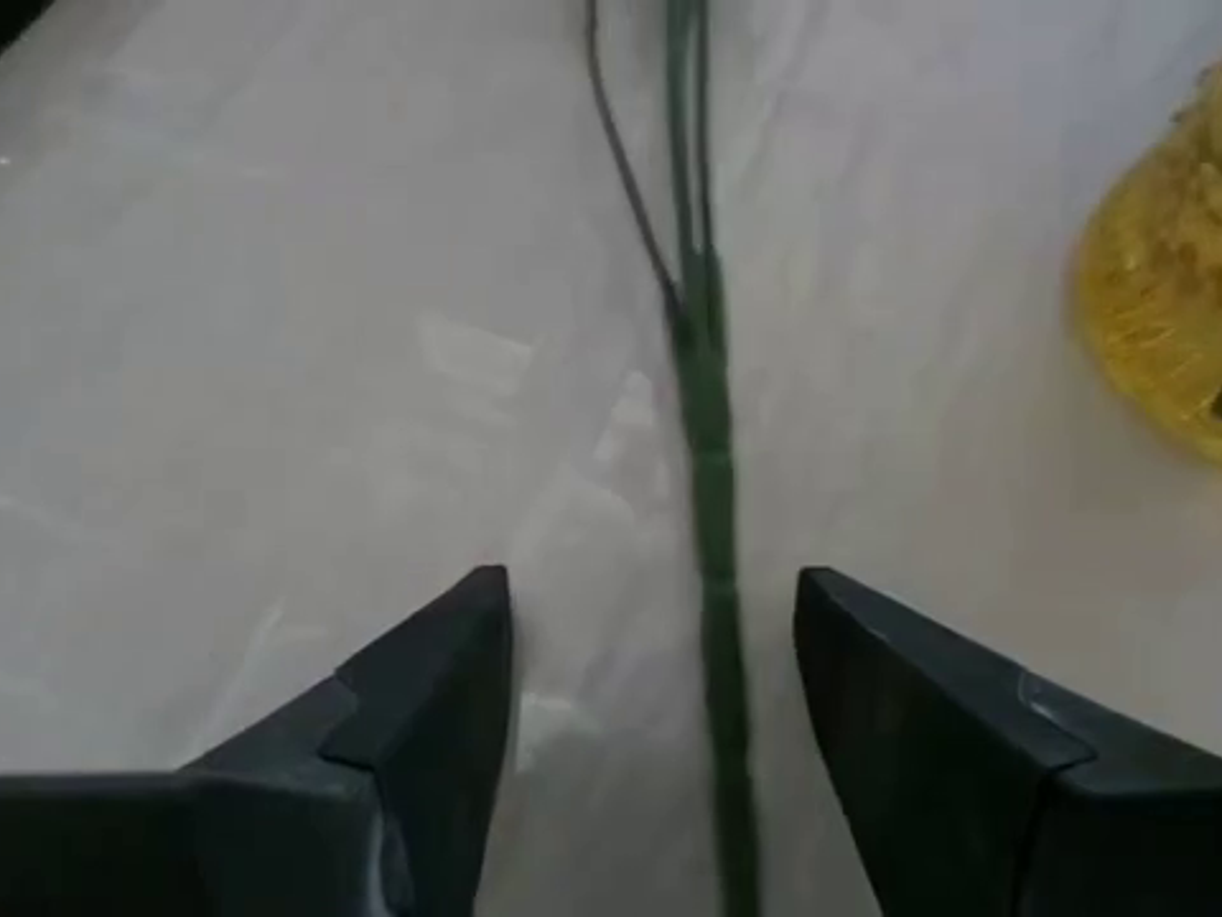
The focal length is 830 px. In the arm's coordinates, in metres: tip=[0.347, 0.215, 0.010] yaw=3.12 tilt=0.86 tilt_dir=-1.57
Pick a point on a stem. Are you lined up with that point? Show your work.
Stem: at (706, 459)
Where the gripper would land if lowered straight down: (652, 622)
Gap right in the picture ≈ 0.008 m
Gap up in the picture ≈ 0.024 m
Picture right, in the arm's axes = (cos(yaw), sin(yaw)) = (cos(3.12), sin(3.12)) = (-1.000, 0.022)
Picture up, in the arm's axes = (-sin(yaw), cos(yaw)) = (-0.022, -1.000)
Move = gap right · picture right + gap up · picture up = 0.008 · (-1.000, 0.022) + 0.024 · (-0.022, -1.000) = (-0.009, -0.024) m
Goal = tip + move = (0.347, 0.215) + (-0.009, -0.024) = (0.338, 0.191) m
Distance to move = √((-0.009)² + (-0.024)²) = 0.026 m
Lined up (within 0.02 m)? 0.026 ≥ 0.02, so no
